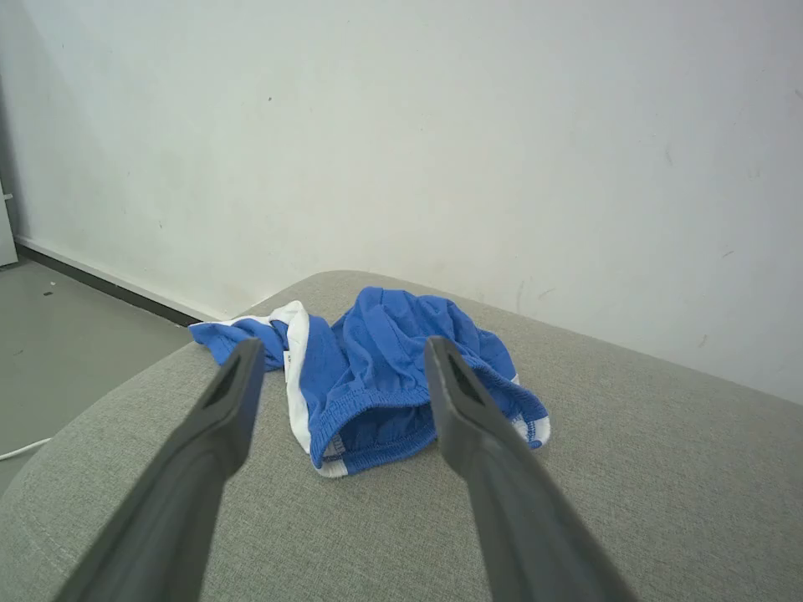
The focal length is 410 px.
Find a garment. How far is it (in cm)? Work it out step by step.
Pixel: (379, 375)
Endpoints: (358, 295), (383, 464)
Size in the image = √((383 - 358)² + (464 - 295)²) = 171 px
Real size ≈ 13.0 cm
Depth = focal length · real size / size in the image = 410 · 13.0 / 171 = 31.2 cm
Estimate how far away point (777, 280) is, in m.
0.516
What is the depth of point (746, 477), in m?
0.287
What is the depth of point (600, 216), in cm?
58.8
